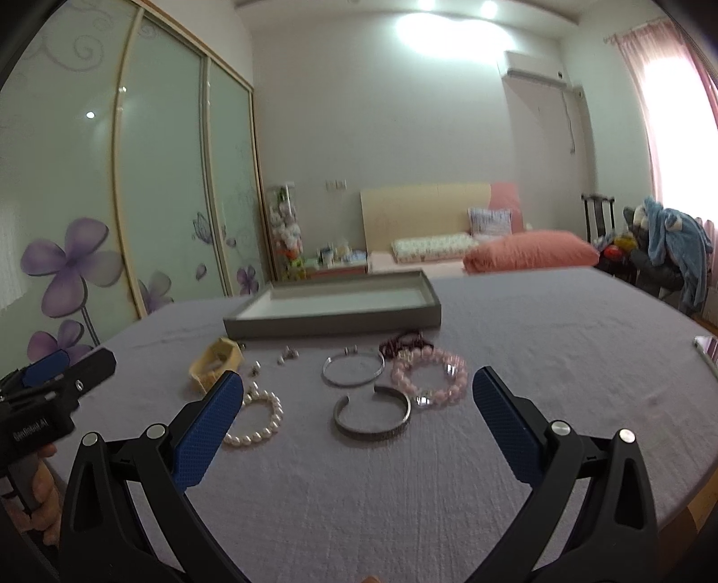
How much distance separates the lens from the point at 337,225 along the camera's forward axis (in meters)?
2.381

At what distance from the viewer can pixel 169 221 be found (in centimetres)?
113.2

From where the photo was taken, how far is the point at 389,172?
7.301ft

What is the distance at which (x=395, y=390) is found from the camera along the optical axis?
0.805ft

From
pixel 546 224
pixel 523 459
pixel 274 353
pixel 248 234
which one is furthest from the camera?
pixel 546 224

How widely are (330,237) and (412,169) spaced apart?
3.100ft

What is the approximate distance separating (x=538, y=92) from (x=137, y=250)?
3.484 m

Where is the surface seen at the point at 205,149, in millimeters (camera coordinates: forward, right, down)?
(1387, -972, -897)

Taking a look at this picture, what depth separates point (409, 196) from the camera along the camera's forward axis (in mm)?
2222

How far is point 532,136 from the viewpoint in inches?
78.72

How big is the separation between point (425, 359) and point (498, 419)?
0.219 metres

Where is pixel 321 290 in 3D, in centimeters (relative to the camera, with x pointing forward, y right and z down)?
(56.7, -7.7, -0.1)

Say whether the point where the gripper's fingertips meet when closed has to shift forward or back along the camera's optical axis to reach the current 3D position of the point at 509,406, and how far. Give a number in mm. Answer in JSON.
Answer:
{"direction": "back", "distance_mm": 54}

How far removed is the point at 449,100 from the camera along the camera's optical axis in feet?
6.506

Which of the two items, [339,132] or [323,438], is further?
[339,132]

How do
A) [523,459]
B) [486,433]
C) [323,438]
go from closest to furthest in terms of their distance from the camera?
[523,459]
[486,433]
[323,438]

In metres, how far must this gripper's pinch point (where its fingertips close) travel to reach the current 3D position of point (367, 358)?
0.194

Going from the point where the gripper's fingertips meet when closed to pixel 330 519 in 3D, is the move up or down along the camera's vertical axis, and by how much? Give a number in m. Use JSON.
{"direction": "down", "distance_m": 0.105}

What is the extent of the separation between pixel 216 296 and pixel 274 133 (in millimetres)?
1595

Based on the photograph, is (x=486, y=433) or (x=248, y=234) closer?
(x=486, y=433)

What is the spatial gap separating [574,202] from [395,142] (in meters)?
1.966

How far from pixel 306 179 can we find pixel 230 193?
0.745m

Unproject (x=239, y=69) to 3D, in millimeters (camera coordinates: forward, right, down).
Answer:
(1667, -1043, -1940)

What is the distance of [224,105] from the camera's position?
1.559 metres

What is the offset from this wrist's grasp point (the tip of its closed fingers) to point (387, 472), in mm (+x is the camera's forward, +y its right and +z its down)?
(33, 18, 89)

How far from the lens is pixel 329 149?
7.181ft
